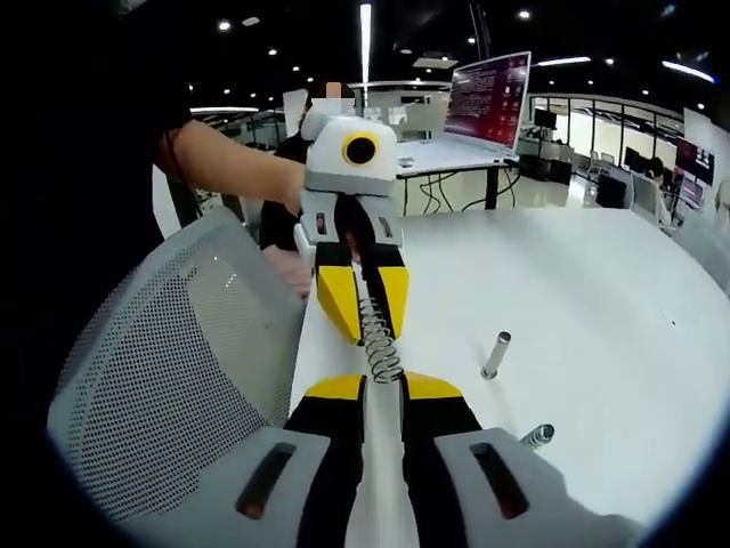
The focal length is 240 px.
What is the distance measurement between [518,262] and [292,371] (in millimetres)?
374

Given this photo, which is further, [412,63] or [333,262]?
[412,63]

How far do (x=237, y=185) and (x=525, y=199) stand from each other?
146.50 inches

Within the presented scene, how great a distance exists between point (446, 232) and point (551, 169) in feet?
16.35

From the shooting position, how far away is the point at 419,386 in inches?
3.66

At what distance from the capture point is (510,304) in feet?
0.92

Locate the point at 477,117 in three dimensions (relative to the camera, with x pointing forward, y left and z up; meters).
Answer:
(0.462, -0.247, 0.369)

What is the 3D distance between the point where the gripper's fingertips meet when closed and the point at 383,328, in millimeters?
31

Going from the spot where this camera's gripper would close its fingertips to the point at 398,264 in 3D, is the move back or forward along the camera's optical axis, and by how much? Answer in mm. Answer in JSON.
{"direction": "forward", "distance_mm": 47}

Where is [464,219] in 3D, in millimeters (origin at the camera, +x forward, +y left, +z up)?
(513, -203, 113)

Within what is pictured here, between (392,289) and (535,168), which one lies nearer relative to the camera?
(392,289)

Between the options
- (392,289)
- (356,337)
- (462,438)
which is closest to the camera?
(462,438)

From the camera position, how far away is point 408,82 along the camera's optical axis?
14.060 ft

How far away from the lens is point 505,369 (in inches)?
8.06

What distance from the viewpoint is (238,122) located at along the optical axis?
4.32 meters

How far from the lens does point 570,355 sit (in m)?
0.19

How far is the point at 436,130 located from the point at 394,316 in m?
5.89

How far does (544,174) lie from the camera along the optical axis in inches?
143.94

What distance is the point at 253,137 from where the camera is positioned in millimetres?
4586

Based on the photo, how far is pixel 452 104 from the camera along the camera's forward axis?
56.9cm

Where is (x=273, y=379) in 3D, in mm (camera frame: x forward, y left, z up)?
(220, 107, -116)

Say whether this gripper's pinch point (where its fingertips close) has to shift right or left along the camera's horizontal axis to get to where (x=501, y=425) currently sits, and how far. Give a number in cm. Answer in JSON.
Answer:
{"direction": "right", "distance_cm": 10.6}

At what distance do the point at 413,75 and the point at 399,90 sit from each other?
20.30 inches

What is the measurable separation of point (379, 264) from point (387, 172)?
75mm

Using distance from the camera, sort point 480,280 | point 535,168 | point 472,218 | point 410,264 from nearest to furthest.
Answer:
point 480,280, point 410,264, point 472,218, point 535,168

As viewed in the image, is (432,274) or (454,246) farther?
(454,246)

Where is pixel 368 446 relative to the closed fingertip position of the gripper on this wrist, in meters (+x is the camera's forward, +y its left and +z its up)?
(0.036, 0.009, -0.085)
